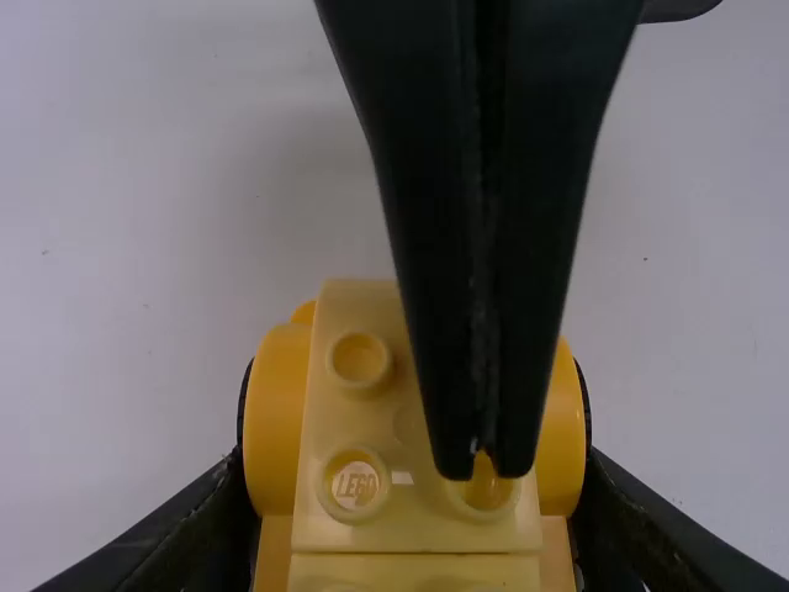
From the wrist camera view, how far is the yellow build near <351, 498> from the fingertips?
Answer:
It's 33 millimeters.
